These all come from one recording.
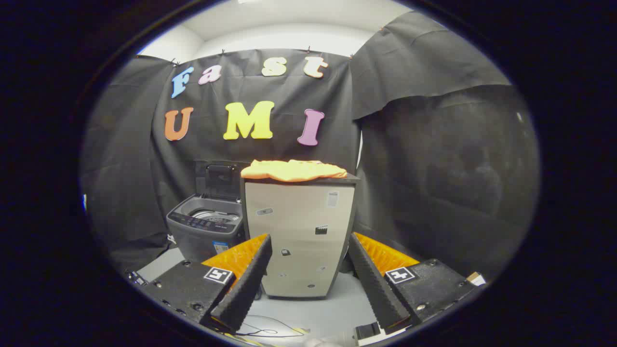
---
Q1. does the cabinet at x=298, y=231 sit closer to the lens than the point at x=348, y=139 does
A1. Yes.

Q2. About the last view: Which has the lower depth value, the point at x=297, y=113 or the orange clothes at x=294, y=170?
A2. The orange clothes at x=294, y=170.

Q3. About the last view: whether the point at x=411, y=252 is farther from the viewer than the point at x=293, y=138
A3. No.

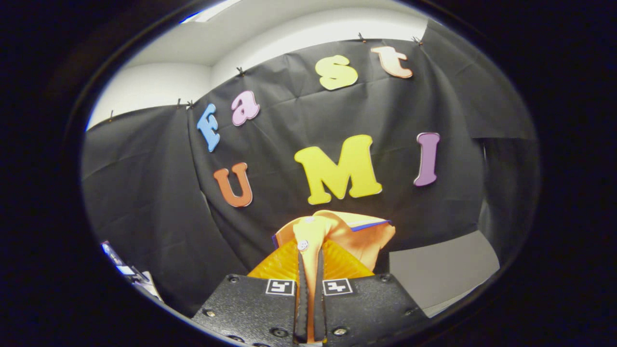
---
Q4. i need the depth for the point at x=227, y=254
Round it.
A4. Roughly 95 centimetres.

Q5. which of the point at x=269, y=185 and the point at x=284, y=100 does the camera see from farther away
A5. The point at x=269, y=185.

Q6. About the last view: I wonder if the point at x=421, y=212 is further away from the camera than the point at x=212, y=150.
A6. No.

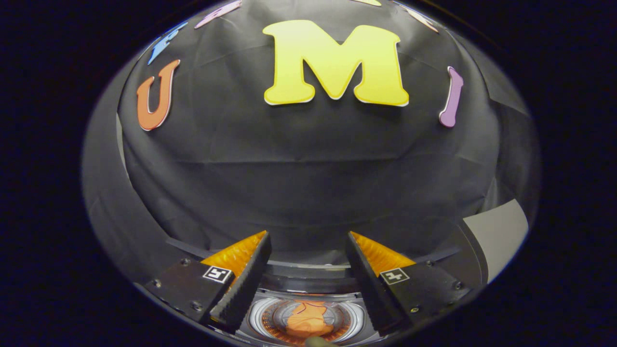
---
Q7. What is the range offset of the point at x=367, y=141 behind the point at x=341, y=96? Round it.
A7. Roughly 6 centimetres.

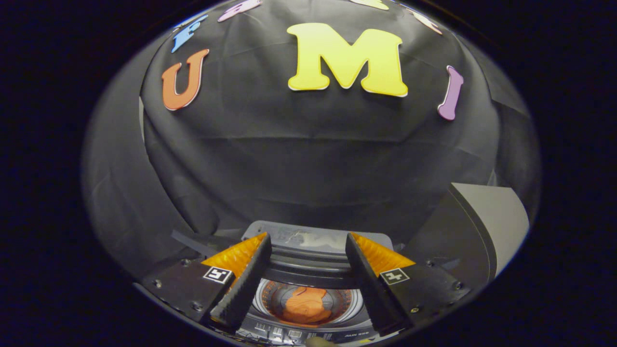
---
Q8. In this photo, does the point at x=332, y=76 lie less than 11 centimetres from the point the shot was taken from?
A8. No.

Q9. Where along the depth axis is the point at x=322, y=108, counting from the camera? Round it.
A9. Roughly 29 centimetres.

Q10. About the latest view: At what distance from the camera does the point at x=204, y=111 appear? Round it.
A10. Roughly 30 centimetres.

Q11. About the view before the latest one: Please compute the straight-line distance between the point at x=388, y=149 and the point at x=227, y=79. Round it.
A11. Roughly 43 centimetres.

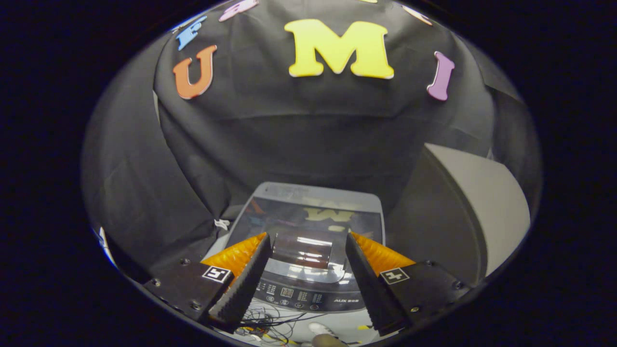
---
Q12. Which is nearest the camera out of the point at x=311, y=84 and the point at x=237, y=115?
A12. The point at x=311, y=84.

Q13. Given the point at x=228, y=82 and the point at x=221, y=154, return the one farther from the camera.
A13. The point at x=221, y=154.

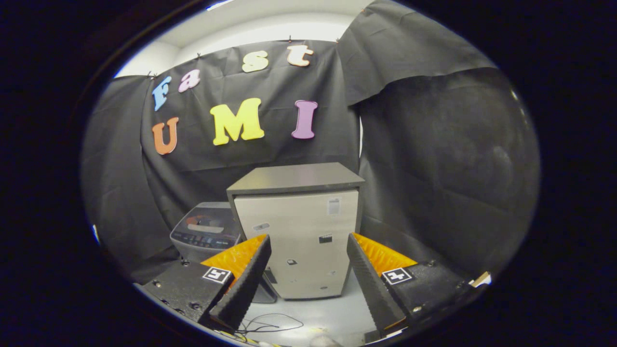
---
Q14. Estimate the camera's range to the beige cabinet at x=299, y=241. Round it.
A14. Roughly 37 centimetres.

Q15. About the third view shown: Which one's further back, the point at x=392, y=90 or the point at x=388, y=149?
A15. The point at x=388, y=149.

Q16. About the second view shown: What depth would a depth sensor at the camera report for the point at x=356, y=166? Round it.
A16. Roughly 66 centimetres.

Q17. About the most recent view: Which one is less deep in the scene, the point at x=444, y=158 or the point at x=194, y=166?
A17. The point at x=444, y=158.

